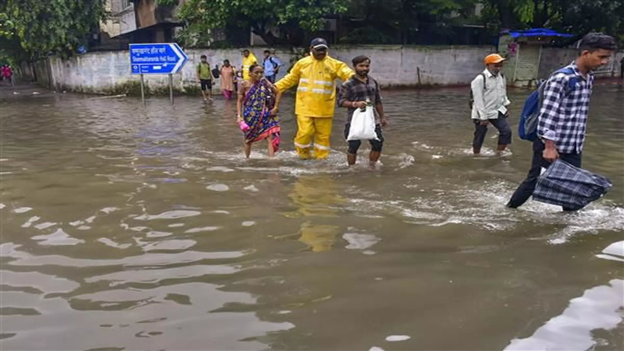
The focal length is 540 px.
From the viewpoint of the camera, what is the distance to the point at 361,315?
2988 millimetres

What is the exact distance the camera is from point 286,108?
15.0m

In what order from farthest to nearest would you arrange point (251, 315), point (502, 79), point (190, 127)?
point (190, 127) → point (502, 79) → point (251, 315)

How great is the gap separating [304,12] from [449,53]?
7.69 meters

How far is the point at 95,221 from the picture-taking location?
460cm

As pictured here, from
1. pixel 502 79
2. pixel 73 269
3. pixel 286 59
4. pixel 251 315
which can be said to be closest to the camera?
pixel 251 315

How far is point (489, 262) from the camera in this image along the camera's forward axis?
12.1 feet

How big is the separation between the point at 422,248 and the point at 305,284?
102 cm

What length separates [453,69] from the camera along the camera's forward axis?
2262cm

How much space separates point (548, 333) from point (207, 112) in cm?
1183

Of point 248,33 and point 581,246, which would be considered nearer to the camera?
point 581,246

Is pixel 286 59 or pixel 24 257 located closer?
pixel 24 257

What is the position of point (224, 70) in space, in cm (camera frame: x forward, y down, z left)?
(1706, -329, 274)

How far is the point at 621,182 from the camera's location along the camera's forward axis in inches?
235

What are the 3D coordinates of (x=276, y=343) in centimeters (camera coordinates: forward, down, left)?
(274, 84, 18)

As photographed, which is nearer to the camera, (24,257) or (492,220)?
(24,257)

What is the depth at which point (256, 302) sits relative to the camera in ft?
10.4

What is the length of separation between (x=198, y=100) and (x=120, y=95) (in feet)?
12.8

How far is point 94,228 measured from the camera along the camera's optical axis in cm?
441

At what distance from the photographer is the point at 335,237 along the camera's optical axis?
422 centimetres

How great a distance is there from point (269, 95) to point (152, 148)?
2.14m

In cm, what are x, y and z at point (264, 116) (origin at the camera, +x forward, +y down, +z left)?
(739, -80, 65)

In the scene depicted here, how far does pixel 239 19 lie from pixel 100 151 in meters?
12.3
